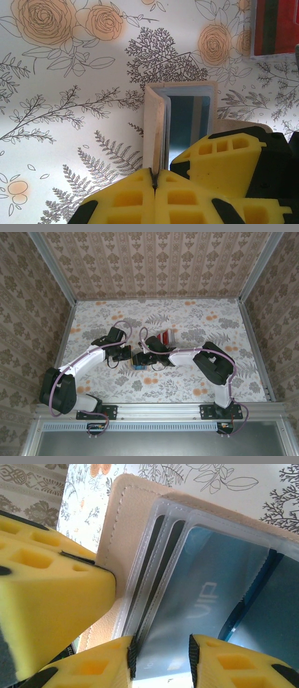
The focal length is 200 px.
Input: How far off is the blue card at column 210, row 585 from whoever took this picture, in cm? Tell me briefly.
Output: Roughly 8.9 cm from the viewpoint.
Input: By how much, and which way, is the blue card at column 210, row 585 off to the side of the gripper, in cm? Reply in plain English.
Output: 2.1 cm to the right to line up with the blue card at column 210, row 585.
